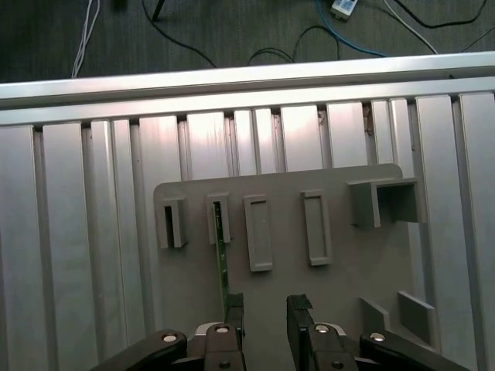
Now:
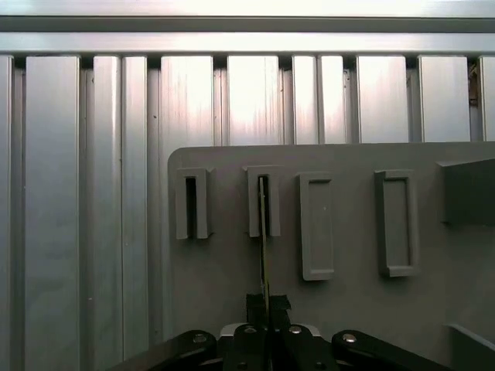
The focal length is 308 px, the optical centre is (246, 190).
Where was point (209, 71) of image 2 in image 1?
[175, 125]
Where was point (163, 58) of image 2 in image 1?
[140, 119]
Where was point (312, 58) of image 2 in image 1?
[248, 111]
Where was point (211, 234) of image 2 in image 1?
[185, 243]
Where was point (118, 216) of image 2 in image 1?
[116, 235]
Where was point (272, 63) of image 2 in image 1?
[219, 116]
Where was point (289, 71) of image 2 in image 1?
[233, 121]
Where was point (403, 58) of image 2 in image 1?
[315, 106]
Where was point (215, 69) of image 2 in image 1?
[179, 122]
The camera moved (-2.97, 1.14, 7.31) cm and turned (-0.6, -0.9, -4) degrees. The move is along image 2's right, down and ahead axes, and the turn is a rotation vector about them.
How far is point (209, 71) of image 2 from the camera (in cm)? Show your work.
In image 1: (175, 125)
Lens distortion: small
Without the rotation = (175, 125) rotated by (0.6, 0.9, 4) degrees = (185, 117)
Disparity in y = 117 - 71 = 46 px
Pixels from centre = 117 - 190 = -73 px
Depth = (focal length · move down - pixels from centre · move ahead) / disparity = (308 · 1.14 - (-73) · 7.31) / 46 = (351.12 - (-533.63)) / 46 = 884.75 / 46 = 19.2 cm
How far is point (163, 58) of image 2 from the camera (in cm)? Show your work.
In image 1: (140, 119)
Lens distortion: small
Without the rotation = (140, 119) rotated by (0.6, 0.9, 4) degrees = (150, 109)
Disparity in y = 109 - 58 = 51 px
Pixels from centre = 109 - 190 = -81 px
Depth = (focal length · move down - pixels from centre · move ahead) / disparity = (308 · 1.14 - (-81) · 7.31) / 51 = (351.12 - (-592.11)) / 51 = 943.23 / 51 = 18.5 cm
